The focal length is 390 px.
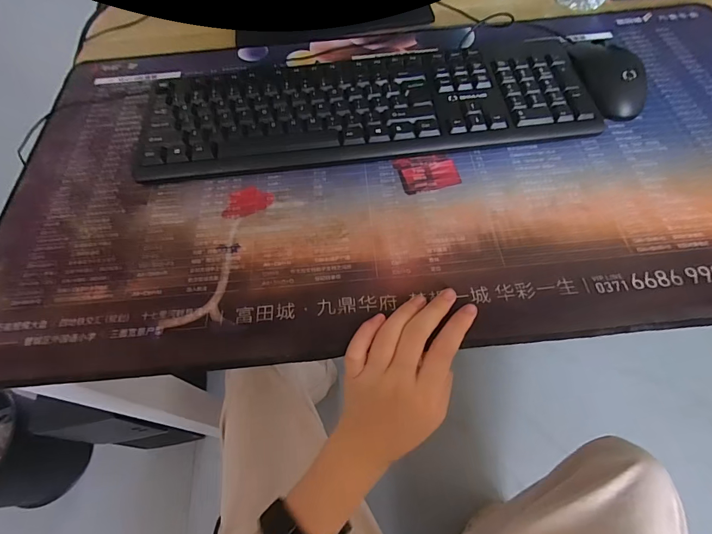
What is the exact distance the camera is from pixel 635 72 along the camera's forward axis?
364 millimetres

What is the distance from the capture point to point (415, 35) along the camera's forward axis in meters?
0.470

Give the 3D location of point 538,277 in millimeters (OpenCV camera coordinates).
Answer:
(143, 8, 303)

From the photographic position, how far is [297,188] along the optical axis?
35.9 centimetres

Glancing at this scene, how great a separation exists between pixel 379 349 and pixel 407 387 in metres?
0.033

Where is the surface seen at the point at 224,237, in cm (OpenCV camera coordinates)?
(-11.5, -2.6, 33.5)

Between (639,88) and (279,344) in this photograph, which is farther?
(639,88)

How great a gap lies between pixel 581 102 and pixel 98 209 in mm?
465

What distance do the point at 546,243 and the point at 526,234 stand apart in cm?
1.8

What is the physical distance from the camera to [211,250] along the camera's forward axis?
32.9 cm

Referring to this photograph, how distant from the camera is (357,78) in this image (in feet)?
1.311

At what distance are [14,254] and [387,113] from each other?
1.177 ft

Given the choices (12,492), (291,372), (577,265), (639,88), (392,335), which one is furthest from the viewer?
(12,492)

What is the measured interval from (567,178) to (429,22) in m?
0.279

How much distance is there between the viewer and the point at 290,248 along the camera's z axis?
0.326 m

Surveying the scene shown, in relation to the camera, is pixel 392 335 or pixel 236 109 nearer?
pixel 392 335

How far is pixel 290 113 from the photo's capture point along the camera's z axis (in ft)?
1.239

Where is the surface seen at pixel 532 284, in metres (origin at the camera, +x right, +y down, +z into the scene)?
(0.136, 0.014, 0.299)

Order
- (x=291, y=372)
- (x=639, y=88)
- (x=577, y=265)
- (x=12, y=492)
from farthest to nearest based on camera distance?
1. (x=12, y=492)
2. (x=291, y=372)
3. (x=639, y=88)
4. (x=577, y=265)

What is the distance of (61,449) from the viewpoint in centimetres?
85.7

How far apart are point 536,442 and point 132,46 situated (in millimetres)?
1044

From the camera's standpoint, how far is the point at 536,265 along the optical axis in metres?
0.308

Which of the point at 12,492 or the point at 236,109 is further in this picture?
the point at 12,492
